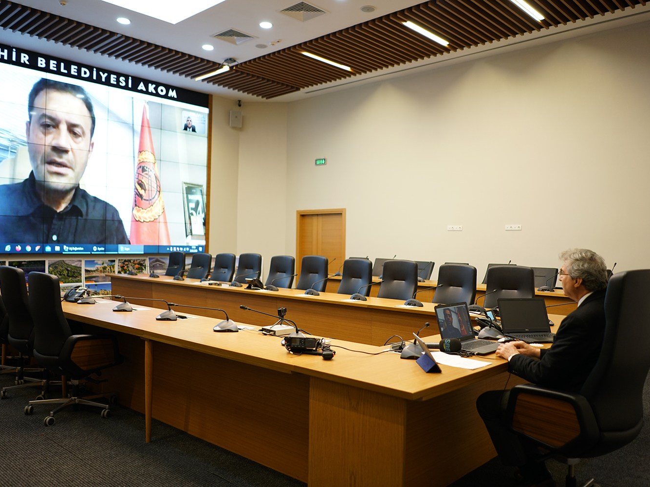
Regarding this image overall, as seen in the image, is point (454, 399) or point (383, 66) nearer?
point (454, 399)

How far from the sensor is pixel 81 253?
8.35m

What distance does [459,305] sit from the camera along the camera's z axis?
2.80 m

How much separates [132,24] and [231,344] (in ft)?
19.9

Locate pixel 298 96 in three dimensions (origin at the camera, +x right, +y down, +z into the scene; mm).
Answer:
(-562, -3154, 10242)

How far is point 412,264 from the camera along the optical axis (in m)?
5.15

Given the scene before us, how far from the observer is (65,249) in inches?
321

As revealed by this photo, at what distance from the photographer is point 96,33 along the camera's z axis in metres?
7.17

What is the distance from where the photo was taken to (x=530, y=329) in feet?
9.95

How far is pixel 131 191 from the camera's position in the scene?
8.97 m

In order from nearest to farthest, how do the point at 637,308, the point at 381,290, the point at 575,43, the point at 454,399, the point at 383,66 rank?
the point at 637,308
the point at 454,399
the point at 381,290
the point at 575,43
the point at 383,66

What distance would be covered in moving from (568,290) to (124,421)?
2.94 m

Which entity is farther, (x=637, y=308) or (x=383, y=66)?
(x=383, y=66)

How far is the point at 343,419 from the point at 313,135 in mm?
8741

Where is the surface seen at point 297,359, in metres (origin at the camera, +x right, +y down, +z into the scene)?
(-0.13, 0.56, 2.28)

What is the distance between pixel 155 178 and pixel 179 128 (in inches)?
46.1

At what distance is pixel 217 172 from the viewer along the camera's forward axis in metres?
10.2

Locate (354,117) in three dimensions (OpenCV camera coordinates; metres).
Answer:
(0.59, -2.52, 9.51)

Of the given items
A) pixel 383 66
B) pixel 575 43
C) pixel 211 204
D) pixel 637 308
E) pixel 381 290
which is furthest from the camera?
pixel 211 204

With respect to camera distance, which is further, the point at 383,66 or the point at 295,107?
the point at 295,107

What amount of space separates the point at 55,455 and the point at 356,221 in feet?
23.7

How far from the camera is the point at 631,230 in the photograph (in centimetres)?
643

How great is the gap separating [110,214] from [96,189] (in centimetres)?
50
